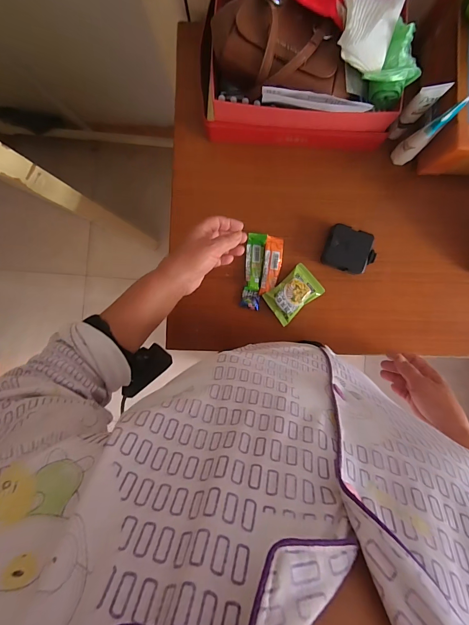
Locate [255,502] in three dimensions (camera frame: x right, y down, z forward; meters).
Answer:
(0.012, 0.100, 0.180)

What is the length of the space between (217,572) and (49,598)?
2.74 inches

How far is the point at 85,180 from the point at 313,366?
155.3 centimetres

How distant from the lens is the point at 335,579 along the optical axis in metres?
0.15

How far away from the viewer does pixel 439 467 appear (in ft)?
0.75

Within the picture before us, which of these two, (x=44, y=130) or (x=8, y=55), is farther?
(x=44, y=130)

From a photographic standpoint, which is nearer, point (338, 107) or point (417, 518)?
point (417, 518)

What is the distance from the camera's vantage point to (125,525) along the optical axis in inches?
6.74

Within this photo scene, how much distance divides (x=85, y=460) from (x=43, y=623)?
6.9cm

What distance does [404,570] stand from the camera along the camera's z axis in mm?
151

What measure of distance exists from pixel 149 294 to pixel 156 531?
254 mm

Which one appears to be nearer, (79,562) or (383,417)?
(79,562)

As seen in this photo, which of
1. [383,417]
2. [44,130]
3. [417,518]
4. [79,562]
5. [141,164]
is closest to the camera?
[79,562]

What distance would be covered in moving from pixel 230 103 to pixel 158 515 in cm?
49.8

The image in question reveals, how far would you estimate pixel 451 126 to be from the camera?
0.43 m

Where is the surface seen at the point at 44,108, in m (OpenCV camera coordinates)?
(-0.688, -0.751, 1.094)

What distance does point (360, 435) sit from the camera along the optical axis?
0.786 ft

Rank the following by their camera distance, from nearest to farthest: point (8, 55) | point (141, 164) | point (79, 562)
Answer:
point (79, 562) → point (8, 55) → point (141, 164)

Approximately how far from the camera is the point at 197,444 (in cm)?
21.4

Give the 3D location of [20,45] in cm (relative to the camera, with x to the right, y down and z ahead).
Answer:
(-66.8, -83.9, 92.2)

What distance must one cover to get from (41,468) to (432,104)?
622mm

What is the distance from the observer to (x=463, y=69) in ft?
1.39

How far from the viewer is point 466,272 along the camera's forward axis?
0.55 m
